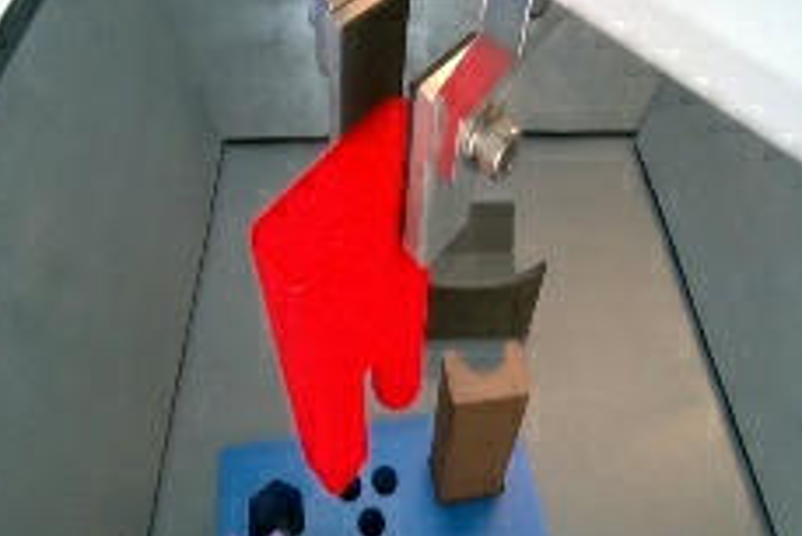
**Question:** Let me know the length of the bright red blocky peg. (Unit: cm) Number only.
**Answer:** 9.9

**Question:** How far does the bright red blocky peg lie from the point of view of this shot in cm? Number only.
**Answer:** 15.1

